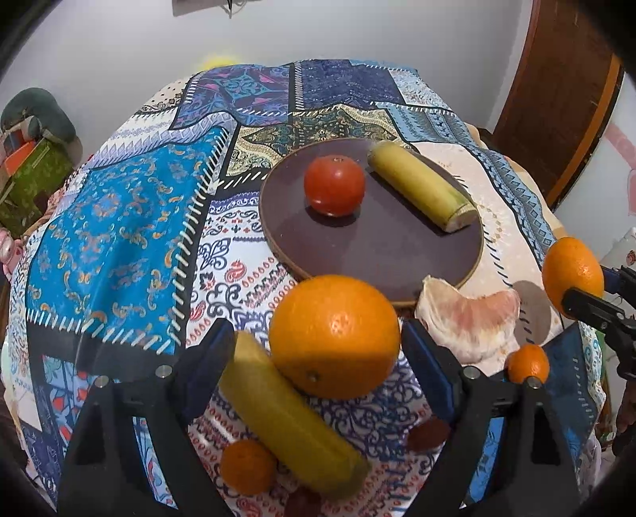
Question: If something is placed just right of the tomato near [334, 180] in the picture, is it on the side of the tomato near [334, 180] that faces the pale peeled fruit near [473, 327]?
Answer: yes

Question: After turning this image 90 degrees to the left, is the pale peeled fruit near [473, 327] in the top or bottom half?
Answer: top

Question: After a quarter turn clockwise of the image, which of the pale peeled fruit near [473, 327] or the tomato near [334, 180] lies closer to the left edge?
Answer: the pale peeled fruit

